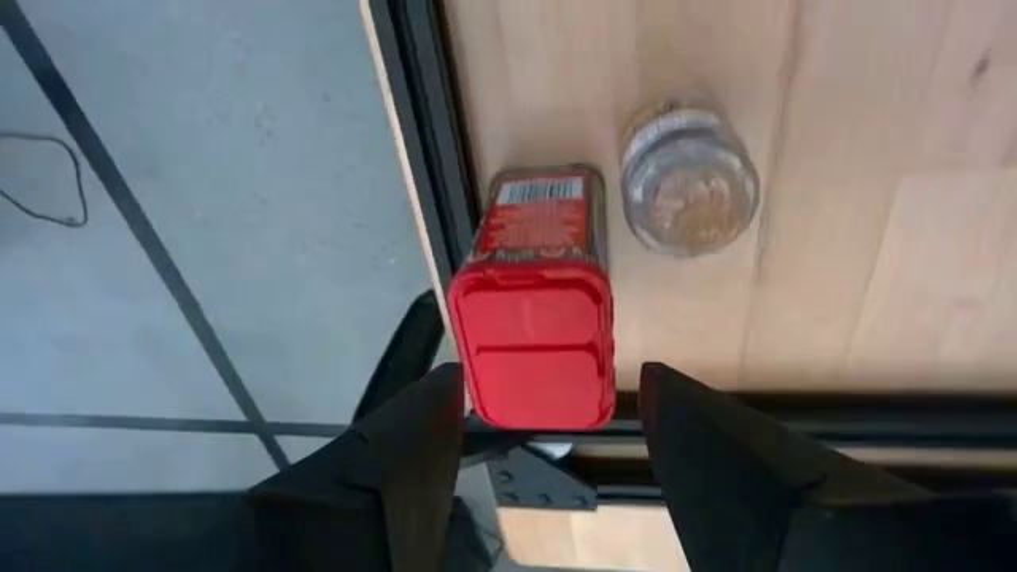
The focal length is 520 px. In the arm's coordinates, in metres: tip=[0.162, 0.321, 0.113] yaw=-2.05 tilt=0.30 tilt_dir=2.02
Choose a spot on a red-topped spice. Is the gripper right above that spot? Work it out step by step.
Red-topped spice: pixel (533, 302)
Spot straight below the gripper: (574, 292)
Offset right in the image ≈ -0.010 m
Offset up in the image ≈ -0.004 m
Image right, in the arm's axes = (cos(yaw), sin(yaw)) = (cos(-2.05), sin(-2.05)) = (-0.461, -0.887)
Image up, in the arm's axes = (-sin(yaw), cos(yaw)) = (0.887, -0.461)
Move = offset right * image right + offset up * image up = -0.010 * (-0.461, -0.887) + (-0.004) * (0.887, -0.461) = (0.001, 0.011) m
New position = tip + move = (0.162, 0.321) + (0.001, 0.011) = (0.163, 0.332) m
Length of the move = sqrt(0.001^2 + 0.011^2) = 0.011 m
Lined up (within 0.02 m)? 0.011 < 0.02, so yes
